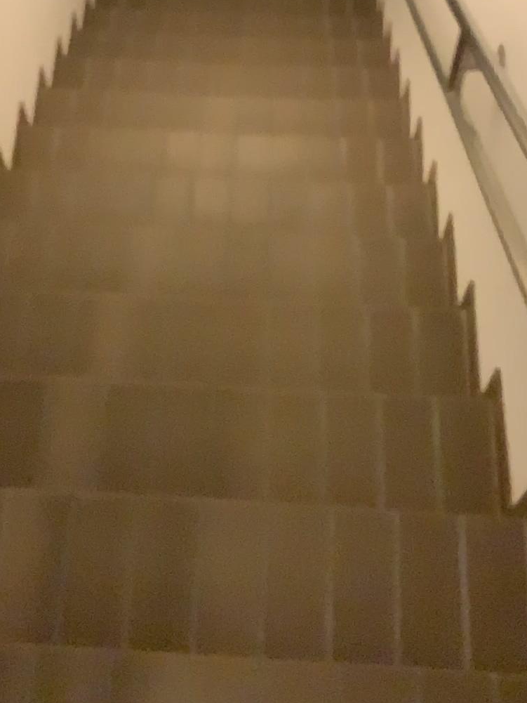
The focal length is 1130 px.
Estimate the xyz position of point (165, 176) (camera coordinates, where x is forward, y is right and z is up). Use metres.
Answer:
(3.13, -0.27, 0.49)

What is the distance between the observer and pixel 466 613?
6.01 feet

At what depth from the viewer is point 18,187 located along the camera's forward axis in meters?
3.03

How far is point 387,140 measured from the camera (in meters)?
3.40

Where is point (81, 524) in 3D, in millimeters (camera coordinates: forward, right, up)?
(1937, -307, -290)

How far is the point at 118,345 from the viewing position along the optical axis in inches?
95.3

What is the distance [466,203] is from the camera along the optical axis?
2.64 meters

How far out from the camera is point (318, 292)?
2620mm

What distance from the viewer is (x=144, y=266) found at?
270cm

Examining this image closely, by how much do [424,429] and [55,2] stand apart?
7.88 feet

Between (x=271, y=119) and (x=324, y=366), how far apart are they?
4.49ft

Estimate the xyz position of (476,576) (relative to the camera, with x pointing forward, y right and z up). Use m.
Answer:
(1.87, 0.34, -0.36)

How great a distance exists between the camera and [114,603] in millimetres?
1796

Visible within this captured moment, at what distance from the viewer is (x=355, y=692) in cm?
159
